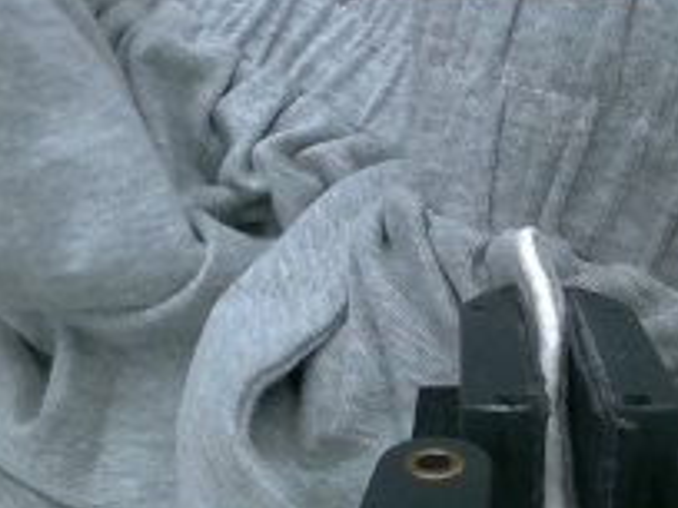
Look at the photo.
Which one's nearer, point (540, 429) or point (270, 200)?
point (540, 429)
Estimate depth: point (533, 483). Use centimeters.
7.6 cm
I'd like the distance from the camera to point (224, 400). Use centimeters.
14.2 cm
